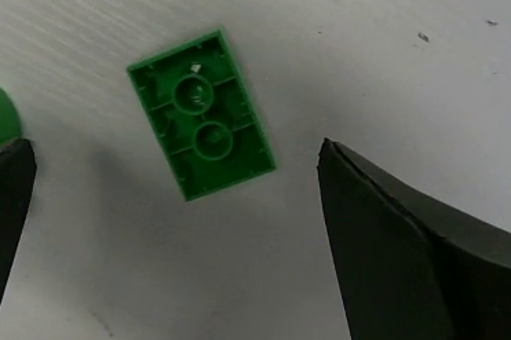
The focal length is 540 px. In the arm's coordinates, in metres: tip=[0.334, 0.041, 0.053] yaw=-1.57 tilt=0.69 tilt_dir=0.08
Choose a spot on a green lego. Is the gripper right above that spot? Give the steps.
Green lego: pixel (201, 114)
Spot straight below the gripper: (182, 132)
Error right in the image ≈ 0.006 m
Error up in the image ≈ 0.006 m
Image right, in the arm's axes = (cos(yaw), sin(yaw)) = (cos(-1.57), sin(-1.57)) = (0.001, -1.000)
Image up, in the arm's axes = (-sin(yaw), cos(yaw)) = (1.000, 0.001)
Move = error right * image right + error up * image up = 0.006 * (0.001, -1.000) + 0.006 * (1.000, 0.001) = (0.006, -0.006) m
Target = tip + move = (0.334, 0.041) + (0.006, -0.006) = (0.340, 0.035) m
Distance to move = sqrt(0.006^2 + (-0.006)^2) = 0.008 m
Lined up (within 0.02 m)? 0.008 < 0.02, so yes
